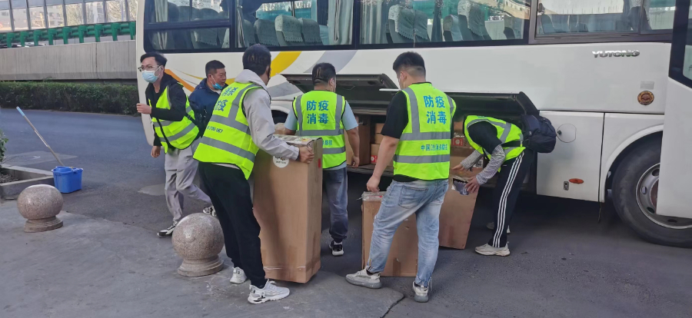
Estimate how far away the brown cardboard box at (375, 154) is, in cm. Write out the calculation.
Opposite edges: (374, 143), (374, 163)
Physical span: about 25.1 cm
Span in pixels = 163 - 143 = 20 px
Focal length: about 540 px
Distance = focal length * physical span / span in pixels = 540 * 25.1 / 20 = 677.7 cm
